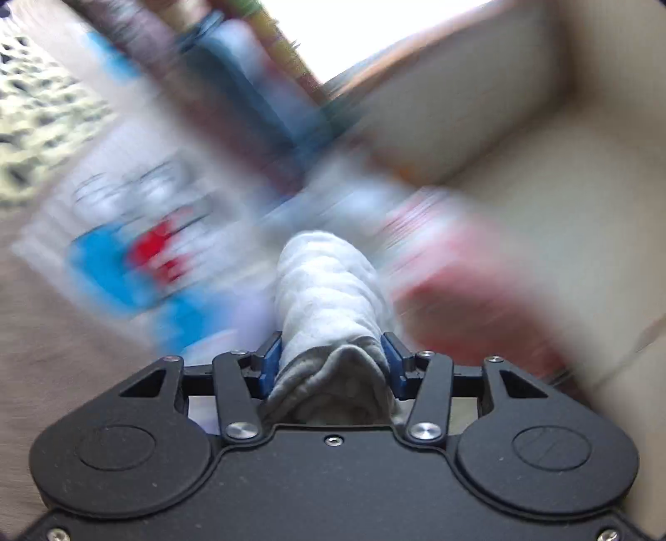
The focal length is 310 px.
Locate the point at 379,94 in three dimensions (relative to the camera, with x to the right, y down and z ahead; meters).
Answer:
(0.199, -0.773, 1.218)

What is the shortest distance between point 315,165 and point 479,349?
67.1cm

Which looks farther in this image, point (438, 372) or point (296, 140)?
point (296, 140)

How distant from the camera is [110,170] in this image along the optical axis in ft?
0.935

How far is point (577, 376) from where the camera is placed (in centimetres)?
80.4

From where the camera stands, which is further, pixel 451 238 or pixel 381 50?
pixel 381 50

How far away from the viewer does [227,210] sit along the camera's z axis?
48.0cm

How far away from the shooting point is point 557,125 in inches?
50.90

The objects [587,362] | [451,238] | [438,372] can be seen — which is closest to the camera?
[438,372]

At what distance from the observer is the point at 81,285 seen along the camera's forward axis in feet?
0.600

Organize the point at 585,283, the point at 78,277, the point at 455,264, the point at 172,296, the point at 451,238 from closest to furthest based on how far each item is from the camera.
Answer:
1. the point at 78,277
2. the point at 172,296
3. the point at 455,264
4. the point at 451,238
5. the point at 585,283

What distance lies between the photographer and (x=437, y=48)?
1109 mm

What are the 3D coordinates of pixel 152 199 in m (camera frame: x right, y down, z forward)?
(-0.223, -0.084, 0.327)

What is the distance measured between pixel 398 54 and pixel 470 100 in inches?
18.37

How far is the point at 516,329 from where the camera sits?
666mm

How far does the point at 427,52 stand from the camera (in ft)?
3.663

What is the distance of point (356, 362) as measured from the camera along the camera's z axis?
0.112 m

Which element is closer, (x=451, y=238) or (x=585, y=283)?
(x=451, y=238)

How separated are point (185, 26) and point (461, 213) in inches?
36.88

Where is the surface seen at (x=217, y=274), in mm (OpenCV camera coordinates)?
(-138, 7, 349)

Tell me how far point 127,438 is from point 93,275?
0.217 m

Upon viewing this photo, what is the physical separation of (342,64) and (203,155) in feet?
3.353

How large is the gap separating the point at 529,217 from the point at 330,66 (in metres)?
1.129
